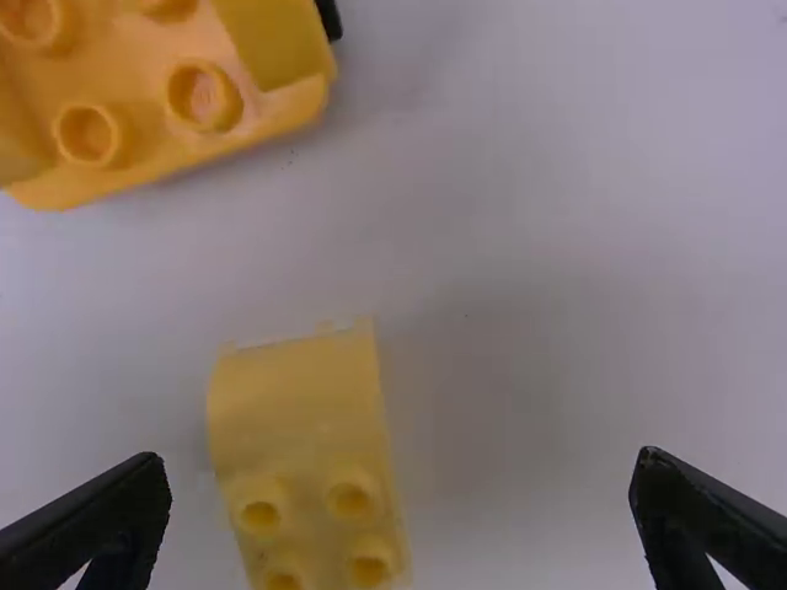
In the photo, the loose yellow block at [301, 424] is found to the left of the gripper.
